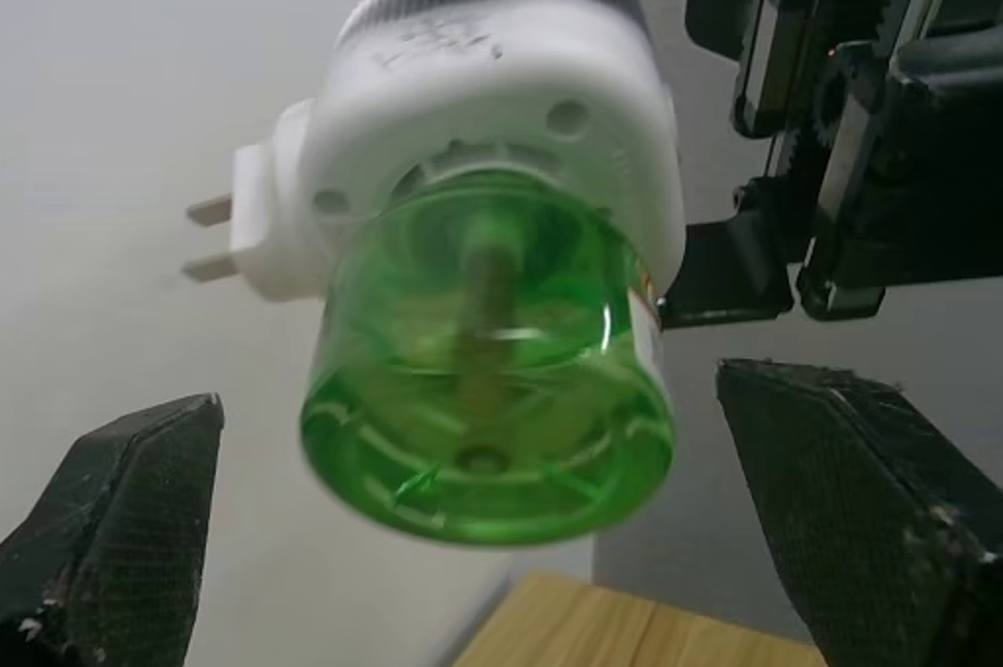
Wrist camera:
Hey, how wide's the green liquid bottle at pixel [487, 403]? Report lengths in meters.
0.043 m

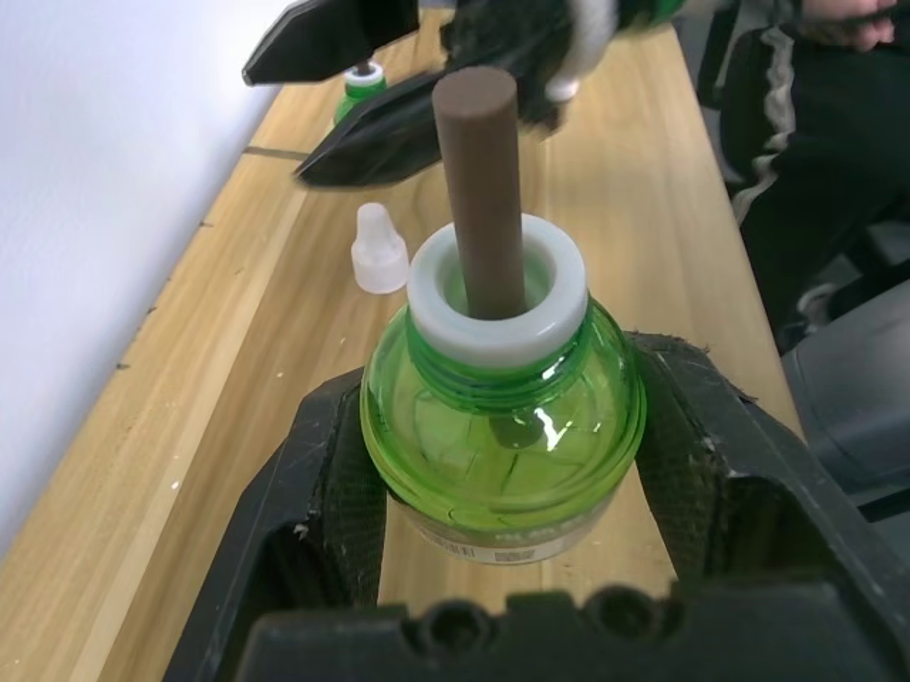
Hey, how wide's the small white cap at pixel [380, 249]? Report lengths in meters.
0.028 m

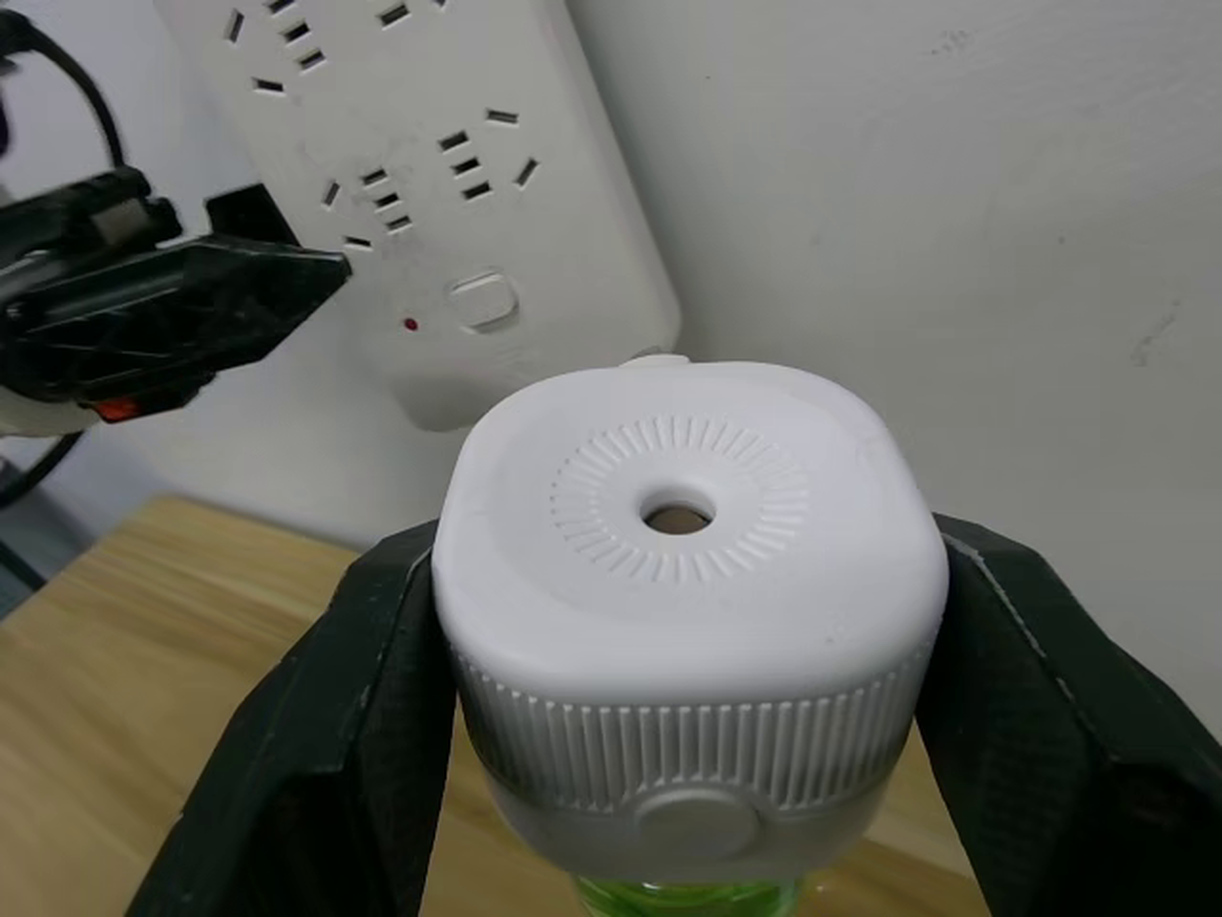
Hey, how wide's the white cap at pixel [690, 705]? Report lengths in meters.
0.048 m

